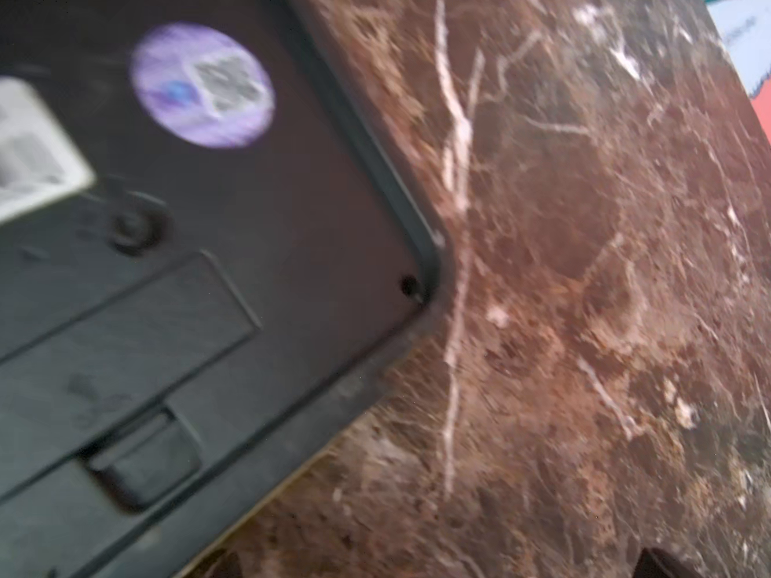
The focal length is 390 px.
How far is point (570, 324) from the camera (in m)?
0.159
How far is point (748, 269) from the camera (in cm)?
21.5
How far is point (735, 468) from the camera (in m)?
0.195
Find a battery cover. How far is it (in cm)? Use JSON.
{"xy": [65, 396], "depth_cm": 6.8}
